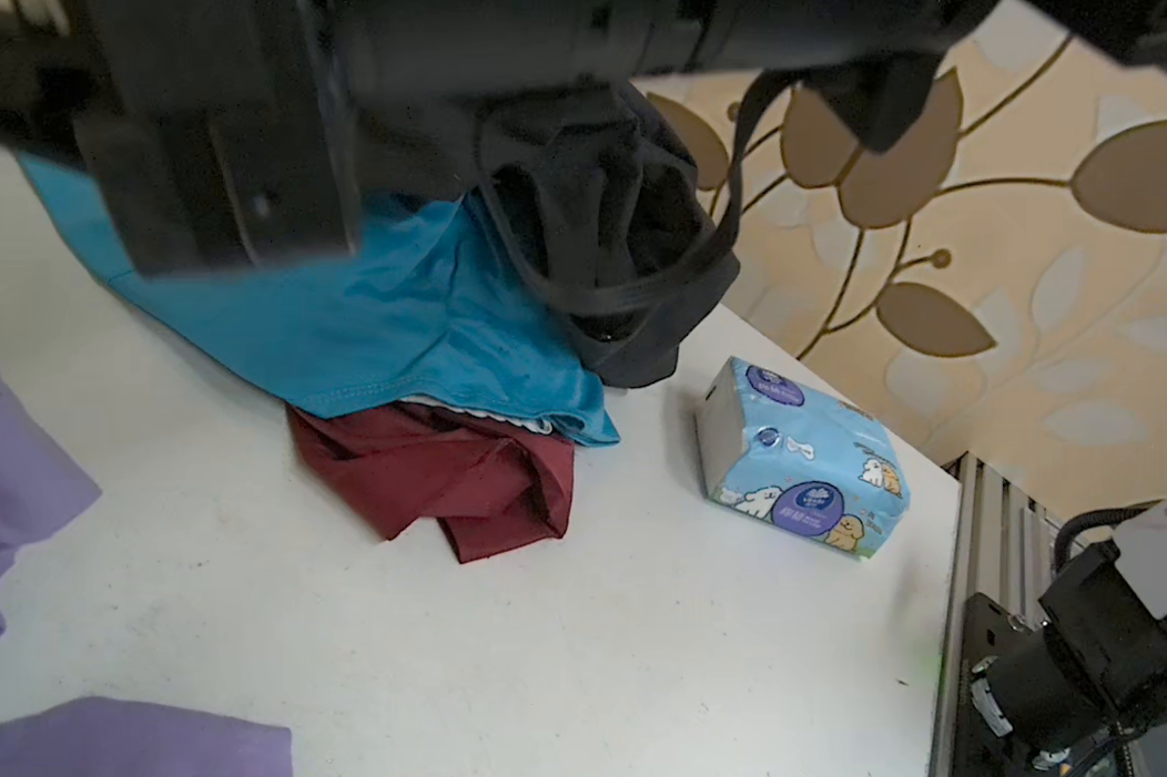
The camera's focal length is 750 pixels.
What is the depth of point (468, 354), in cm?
46.5
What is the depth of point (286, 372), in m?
0.419
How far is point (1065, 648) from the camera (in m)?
0.452
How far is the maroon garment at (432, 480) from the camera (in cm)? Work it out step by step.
Physical size ~ 15.5 cm
Opposite edges: (297, 450), (568, 511)
Size in the image = sqrt((568 - 297)**2 + (511 - 450)**2) = 278 px
Distance from the camera = focal length * physical size / size in the image = 750 * 15.5 / 278 = 41.8 cm
